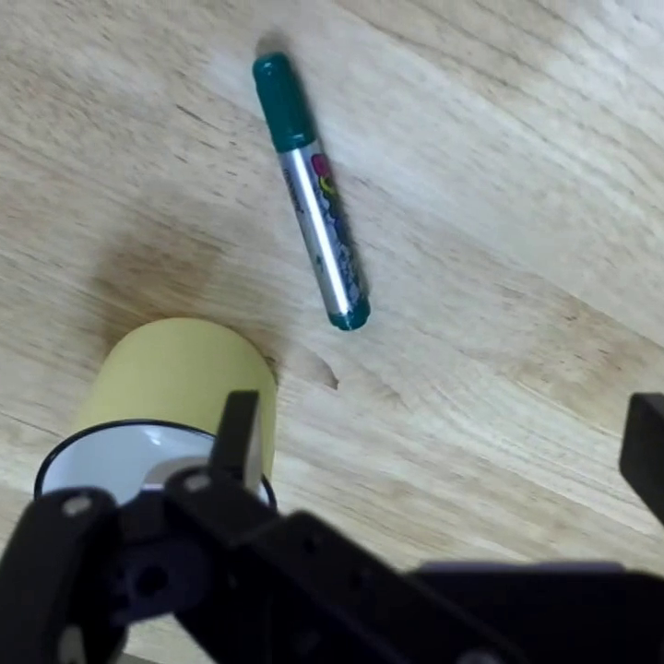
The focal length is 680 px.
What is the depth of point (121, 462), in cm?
25.3
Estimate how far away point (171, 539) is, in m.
0.110
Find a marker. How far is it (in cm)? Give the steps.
Position in the image: (316, 195)
Edges: (269, 54), (357, 329)
Span in pixels = √((357 - 269)² + (329 - 54)²) = 289 px
True span ≈ 11.8 cm
Depth = focal length × true span / span in pixels = 680 × 11.8 / 289 = 27.8 cm
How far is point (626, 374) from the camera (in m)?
0.337
